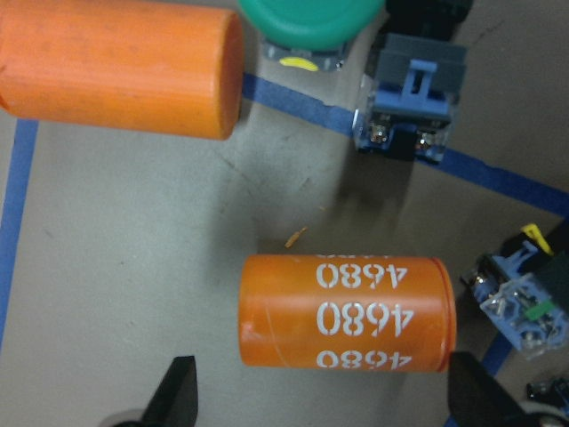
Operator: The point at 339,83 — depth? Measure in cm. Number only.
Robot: 17.0
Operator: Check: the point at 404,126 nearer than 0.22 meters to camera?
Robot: Yes
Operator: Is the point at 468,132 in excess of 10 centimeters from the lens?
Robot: Yes
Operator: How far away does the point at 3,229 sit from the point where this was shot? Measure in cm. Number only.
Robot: 19.9
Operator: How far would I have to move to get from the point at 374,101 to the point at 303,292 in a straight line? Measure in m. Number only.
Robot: 0.073
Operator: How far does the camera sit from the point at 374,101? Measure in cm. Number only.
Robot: 13.7
